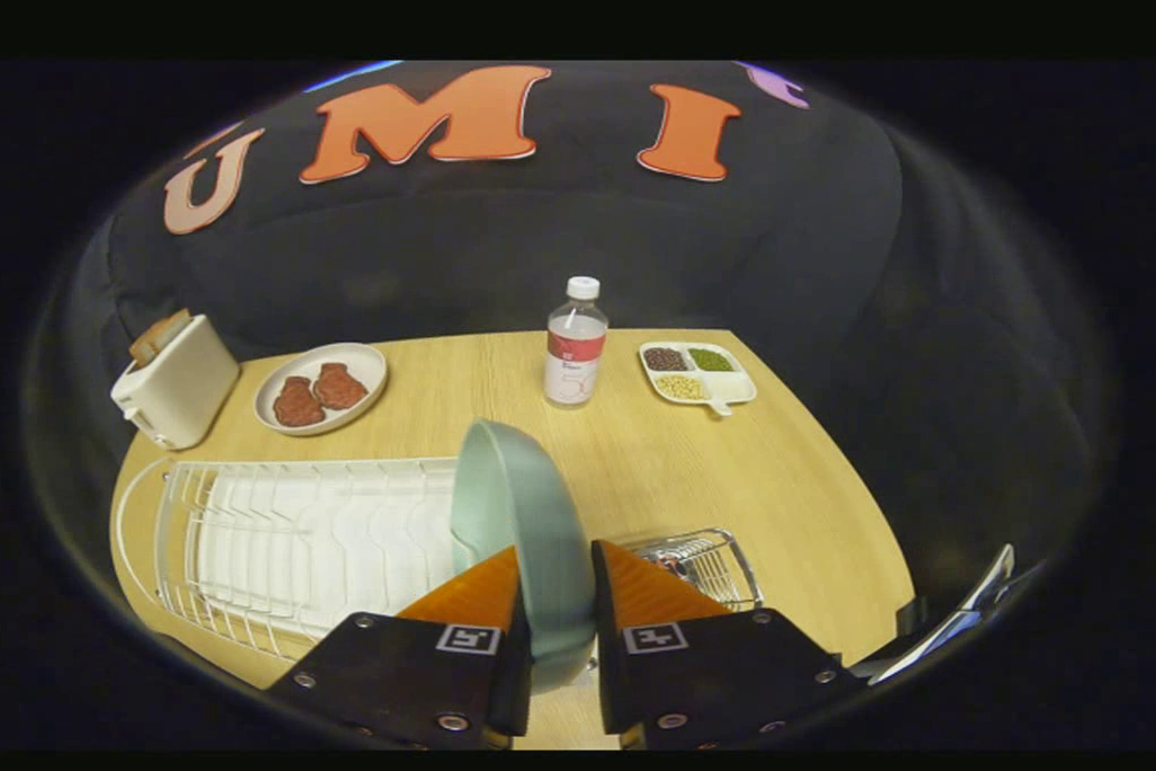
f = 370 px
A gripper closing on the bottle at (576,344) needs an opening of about 6.1 cm.
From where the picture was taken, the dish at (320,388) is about 43.0 cm away.
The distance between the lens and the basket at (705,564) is 28.7 cm.
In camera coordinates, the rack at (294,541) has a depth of 28.0 cm.
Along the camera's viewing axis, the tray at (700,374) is 50.3 cm out.
